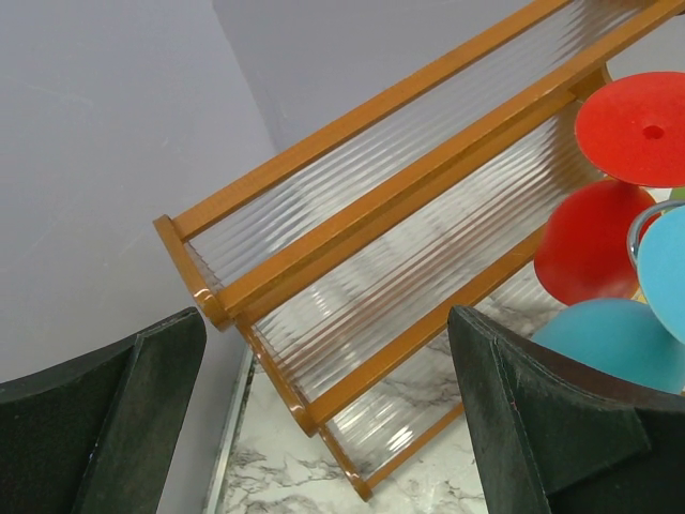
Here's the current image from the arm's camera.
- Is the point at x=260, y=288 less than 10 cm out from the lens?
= no
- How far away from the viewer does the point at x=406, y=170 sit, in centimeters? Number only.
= 30.0
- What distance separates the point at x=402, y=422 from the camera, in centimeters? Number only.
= 47.7
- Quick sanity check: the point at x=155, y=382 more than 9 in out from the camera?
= no
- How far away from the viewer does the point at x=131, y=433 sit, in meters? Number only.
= 0.097
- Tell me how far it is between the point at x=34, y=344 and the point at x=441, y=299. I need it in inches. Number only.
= 17.2
